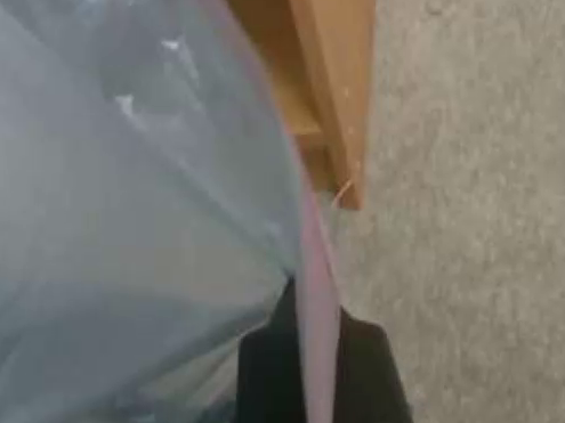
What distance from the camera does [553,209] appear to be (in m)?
0.394

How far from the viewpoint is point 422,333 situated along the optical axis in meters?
0.386

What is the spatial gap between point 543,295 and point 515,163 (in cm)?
8.6

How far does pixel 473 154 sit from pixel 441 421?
0.534ft

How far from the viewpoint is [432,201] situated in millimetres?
428

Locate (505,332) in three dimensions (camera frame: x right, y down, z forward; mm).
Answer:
(147, 60, 369)

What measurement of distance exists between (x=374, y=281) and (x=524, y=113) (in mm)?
155

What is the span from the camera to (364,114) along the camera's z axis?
0.471 meters

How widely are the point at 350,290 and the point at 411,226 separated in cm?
5.9

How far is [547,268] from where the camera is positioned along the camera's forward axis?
1.231ft

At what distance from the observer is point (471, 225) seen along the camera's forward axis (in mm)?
409

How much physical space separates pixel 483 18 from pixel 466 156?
0.115m

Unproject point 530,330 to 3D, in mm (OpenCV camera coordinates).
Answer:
(162, 58, 363)

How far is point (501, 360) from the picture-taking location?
1.186ft

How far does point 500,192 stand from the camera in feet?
1.354

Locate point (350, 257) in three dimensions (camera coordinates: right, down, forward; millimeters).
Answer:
(52, 27, 428)

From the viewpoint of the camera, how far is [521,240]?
0.391 m

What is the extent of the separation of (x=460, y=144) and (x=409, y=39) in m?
0.105
